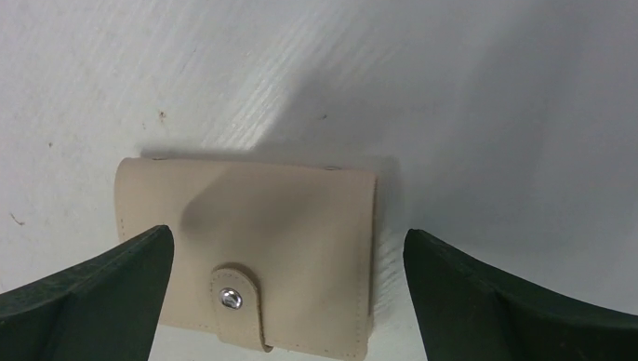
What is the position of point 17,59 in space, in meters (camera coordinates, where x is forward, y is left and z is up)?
(0.172, 0.135, 0.055)

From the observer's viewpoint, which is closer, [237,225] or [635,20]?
[635,20]

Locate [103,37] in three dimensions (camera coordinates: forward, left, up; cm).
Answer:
(16.0, 8.8, 5.8)

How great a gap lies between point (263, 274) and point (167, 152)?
67 millimetres

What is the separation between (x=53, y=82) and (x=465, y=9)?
6.68 inches

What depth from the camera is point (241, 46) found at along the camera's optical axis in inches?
5.88

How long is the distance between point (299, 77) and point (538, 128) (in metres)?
0.083

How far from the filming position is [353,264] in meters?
0.148

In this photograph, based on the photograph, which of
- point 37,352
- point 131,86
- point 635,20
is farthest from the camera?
point 131,86

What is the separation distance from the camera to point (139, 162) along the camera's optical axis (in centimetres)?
16.2

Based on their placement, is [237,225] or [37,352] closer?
[37,352]

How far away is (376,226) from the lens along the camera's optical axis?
160mm

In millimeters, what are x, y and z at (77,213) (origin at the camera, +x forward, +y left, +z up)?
(193, 120, -16)

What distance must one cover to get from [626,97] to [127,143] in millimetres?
185

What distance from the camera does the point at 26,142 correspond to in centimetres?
18.6

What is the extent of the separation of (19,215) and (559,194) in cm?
24.8

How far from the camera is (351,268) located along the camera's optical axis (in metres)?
0.149

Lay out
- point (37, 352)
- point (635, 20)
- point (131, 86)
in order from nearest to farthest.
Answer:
point (37, 352)
point (635, 20)
point (131, 86)

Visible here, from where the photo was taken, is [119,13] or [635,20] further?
[119,13]

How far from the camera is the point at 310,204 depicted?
0.148 metres

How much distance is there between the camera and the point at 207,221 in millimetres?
159

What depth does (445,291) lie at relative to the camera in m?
0.111

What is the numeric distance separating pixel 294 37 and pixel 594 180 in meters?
0.113
